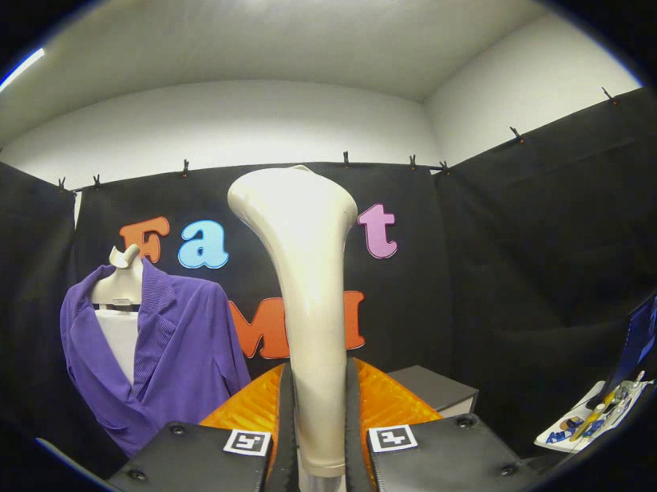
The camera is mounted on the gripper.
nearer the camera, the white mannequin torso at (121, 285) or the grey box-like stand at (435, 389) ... white mannequin torso
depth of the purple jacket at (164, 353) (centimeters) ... 39.6
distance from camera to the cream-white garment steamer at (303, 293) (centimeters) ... 13.0
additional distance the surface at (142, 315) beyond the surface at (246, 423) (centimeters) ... 33.4
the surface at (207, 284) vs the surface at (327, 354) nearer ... surface at (327, 354)
